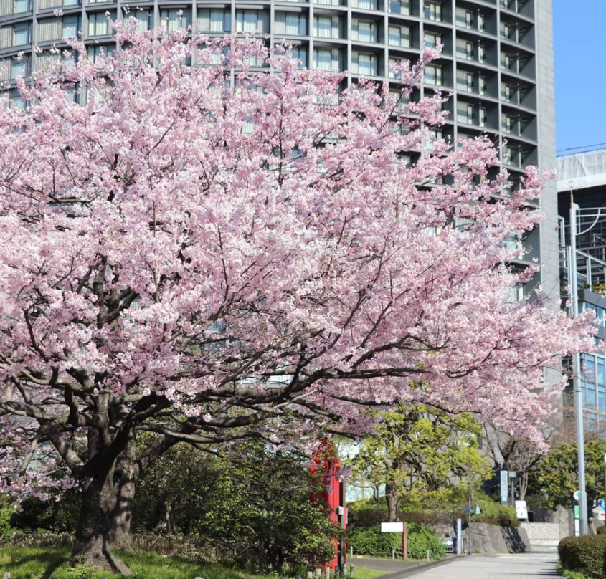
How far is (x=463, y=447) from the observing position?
4142 cm

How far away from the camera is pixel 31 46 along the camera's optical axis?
68725mm

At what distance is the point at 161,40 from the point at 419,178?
6564 millimetres

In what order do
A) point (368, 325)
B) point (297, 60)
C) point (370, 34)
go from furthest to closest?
point (370, 34) > point (297, 60) > point (368, 325)

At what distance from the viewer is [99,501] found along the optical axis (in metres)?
16.7

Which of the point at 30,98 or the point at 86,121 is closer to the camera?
the point at 86,121

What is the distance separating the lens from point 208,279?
477 inches

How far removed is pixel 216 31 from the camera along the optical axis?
7055cm

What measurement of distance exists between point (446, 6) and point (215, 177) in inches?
2716

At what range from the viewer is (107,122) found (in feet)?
52.1

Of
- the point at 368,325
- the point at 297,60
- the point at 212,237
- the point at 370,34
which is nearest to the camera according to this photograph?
the point at 212,237

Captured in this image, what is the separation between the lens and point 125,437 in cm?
1562

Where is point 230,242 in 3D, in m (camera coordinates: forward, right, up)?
(11.57, -0.94, 0.61)

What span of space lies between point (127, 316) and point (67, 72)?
5.44 metres

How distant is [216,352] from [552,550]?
177ft

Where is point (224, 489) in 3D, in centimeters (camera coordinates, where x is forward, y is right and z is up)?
(2045, -182, -460)

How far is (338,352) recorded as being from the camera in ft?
44.8

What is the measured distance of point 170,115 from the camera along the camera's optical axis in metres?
16.8

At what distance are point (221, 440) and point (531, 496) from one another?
62.8 metres

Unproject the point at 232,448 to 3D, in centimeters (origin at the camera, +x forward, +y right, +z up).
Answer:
(2144, -170, -386)

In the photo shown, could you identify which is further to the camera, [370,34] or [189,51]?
[370,34]

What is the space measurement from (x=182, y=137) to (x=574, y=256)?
737 inches
